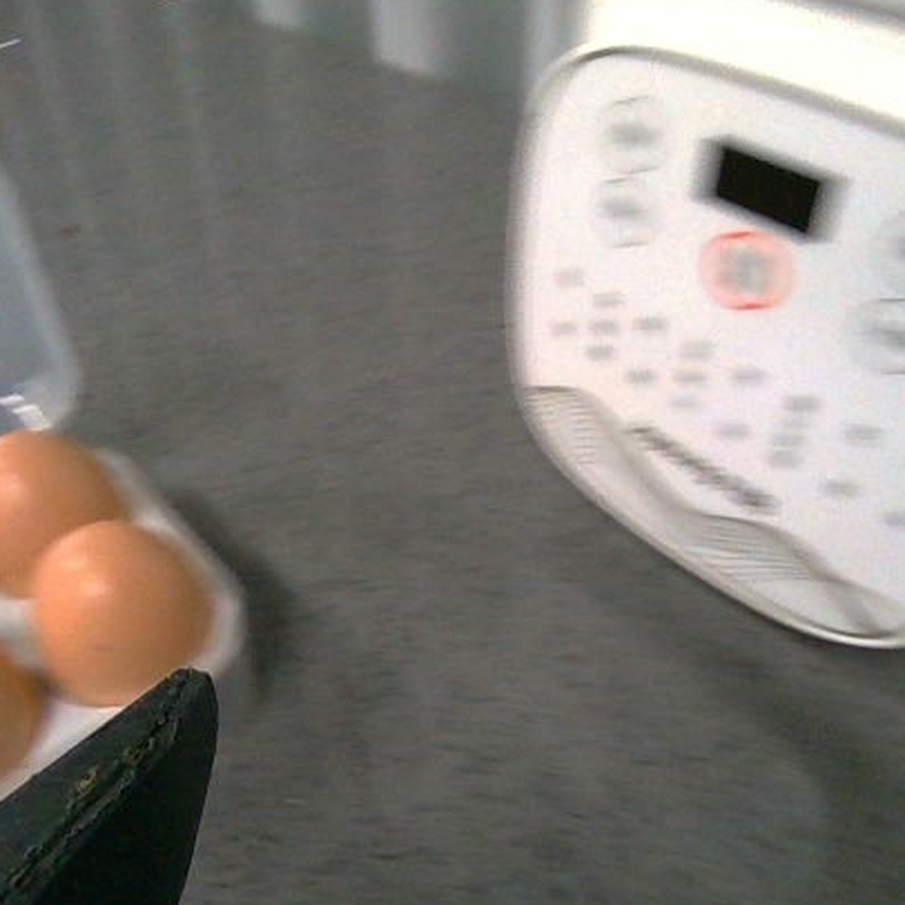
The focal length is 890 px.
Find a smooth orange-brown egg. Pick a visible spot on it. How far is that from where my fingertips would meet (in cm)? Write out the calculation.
Where the fingertips would meet: pixel (560, 700), depth ≈ 10.0 cm
Smooth orange-brown egg: pixel (119, 596), depth ≈ 20.6 cm
Ahead = object depth − fingertip depth = 20.6 − 10.0 = 10.6 cm
Right of the fingertips ≈ -9.4 cm
Down from the fingertips ≈ 0.0 cm
Total distance = √(ahead² + right² + down²) = √(10.6² + (-9.4)² + 0.0²) = 14.2 cm
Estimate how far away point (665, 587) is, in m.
0.28
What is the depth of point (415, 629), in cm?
26.7
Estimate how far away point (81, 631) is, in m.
0.20
